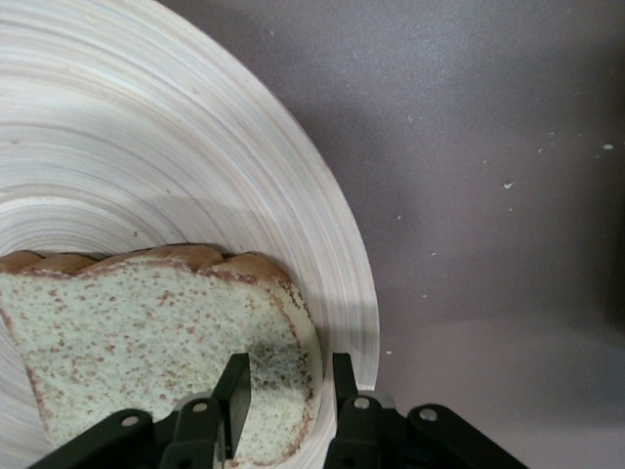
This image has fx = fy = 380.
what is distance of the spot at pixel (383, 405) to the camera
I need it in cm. The depth is 12.3 cm.
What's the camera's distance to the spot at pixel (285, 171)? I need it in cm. Somewhere near 14.5 cm.
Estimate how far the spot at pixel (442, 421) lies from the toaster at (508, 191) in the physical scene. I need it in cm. I'd need a view that shows the toaster, and this one doesn't.
